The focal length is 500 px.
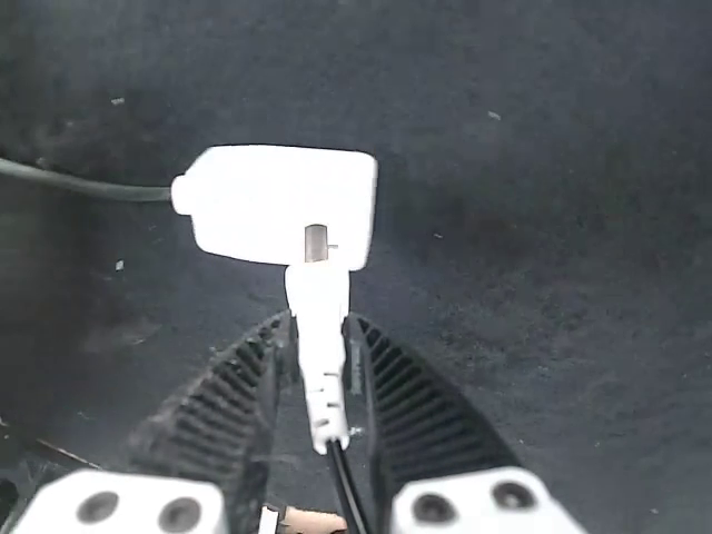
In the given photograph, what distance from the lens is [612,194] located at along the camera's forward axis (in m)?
0.144

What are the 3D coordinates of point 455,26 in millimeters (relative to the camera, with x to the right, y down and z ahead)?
(25, -56, 121)

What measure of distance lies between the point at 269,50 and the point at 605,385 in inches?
6.43

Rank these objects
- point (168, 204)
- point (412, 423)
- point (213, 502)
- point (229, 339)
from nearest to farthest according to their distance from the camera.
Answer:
point (213, 502) → point (412, 423) → point (168, 204) → point (229, 339)

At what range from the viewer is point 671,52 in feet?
0.398

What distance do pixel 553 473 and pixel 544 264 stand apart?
114mm

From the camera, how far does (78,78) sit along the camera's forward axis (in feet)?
0.444

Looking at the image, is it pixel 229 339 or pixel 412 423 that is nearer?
pixel 412 423

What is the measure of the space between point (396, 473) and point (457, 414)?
19 millimetres

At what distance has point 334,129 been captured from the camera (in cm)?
13.9

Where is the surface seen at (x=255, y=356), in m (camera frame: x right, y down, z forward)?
(-0.021, 0.022, 0.113)

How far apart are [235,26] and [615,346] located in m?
0.158

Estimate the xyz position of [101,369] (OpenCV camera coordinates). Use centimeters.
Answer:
(-10.1, 4.5, 20.6)

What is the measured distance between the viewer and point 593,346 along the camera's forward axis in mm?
177

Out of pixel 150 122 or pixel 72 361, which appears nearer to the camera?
pixel 150 122

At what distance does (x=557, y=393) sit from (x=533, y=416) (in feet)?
0.053

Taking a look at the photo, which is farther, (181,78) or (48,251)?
(48,251)

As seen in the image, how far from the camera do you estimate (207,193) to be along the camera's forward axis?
13.4cm

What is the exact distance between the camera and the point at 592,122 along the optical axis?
133 mm

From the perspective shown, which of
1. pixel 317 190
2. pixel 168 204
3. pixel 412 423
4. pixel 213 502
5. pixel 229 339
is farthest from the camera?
pixel 229 339

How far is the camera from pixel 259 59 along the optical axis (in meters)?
0.129

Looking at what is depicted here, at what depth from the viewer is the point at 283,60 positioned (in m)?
0.129

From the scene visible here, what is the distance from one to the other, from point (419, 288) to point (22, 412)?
0.189 metres
